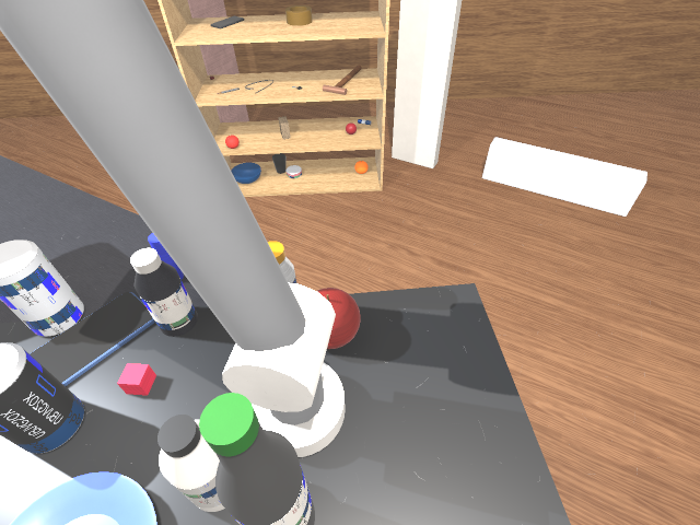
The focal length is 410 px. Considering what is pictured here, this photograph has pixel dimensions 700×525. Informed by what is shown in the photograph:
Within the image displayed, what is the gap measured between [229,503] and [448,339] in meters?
0.337

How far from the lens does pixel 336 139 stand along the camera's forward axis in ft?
6.683

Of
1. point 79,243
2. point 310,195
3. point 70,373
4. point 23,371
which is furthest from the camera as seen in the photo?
point 310,195

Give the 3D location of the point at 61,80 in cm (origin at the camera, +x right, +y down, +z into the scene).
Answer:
(-12.7, -8.0, 18.1)

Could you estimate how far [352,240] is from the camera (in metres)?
1.908

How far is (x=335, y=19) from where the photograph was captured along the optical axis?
5.806 ft

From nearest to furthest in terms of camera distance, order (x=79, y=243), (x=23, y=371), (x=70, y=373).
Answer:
(x=23, y=371) < (x=70, y=373) < (x=79, y=243)

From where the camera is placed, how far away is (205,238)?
24.6cm

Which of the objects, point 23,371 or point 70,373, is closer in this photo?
point 23,371

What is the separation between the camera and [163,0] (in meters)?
1.528

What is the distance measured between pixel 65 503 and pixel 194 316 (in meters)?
0.233

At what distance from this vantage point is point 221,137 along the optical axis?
2.080m

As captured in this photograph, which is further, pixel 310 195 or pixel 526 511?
pixel 310 195

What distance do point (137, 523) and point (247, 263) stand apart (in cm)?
30.1

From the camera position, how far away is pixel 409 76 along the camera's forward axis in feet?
6.608

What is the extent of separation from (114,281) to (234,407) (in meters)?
0.483

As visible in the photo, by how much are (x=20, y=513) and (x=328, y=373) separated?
12.52 inches

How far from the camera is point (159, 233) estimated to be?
24.5 centimetres

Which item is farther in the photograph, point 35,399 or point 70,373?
point 70,373

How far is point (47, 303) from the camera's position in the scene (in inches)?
20.24

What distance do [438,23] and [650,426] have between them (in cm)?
173.6

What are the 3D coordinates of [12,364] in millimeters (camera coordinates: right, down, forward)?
(-315, 95, 381)

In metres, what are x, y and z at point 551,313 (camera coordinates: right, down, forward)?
(0.785, 0.198, 1.591)
